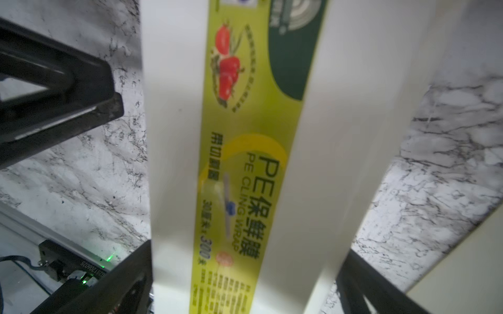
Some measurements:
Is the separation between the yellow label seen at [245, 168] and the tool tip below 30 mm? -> No.
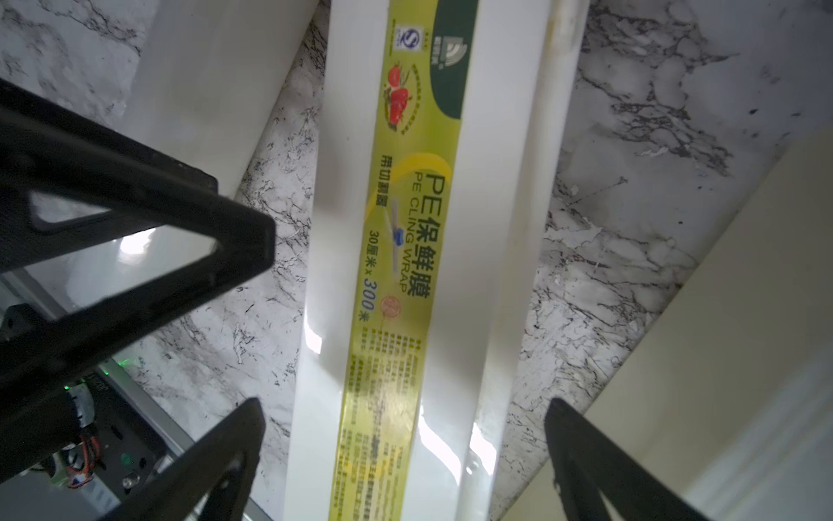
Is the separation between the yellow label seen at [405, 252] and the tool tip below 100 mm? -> Yes.
